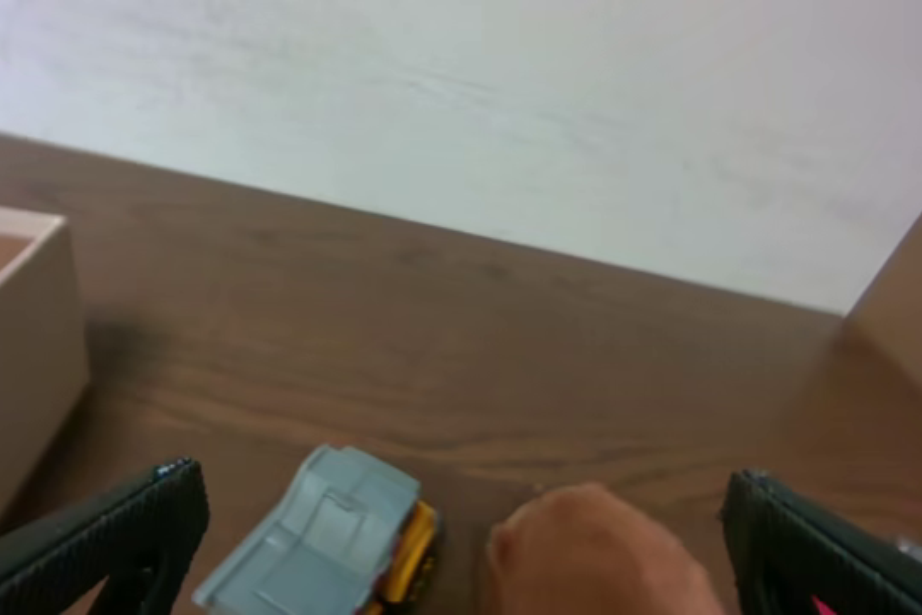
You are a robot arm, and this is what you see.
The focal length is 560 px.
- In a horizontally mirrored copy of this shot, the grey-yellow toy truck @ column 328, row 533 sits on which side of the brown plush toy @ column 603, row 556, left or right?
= right
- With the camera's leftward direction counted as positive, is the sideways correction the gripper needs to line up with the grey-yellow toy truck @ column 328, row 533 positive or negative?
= positive
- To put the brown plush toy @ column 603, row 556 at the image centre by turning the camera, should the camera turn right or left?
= right
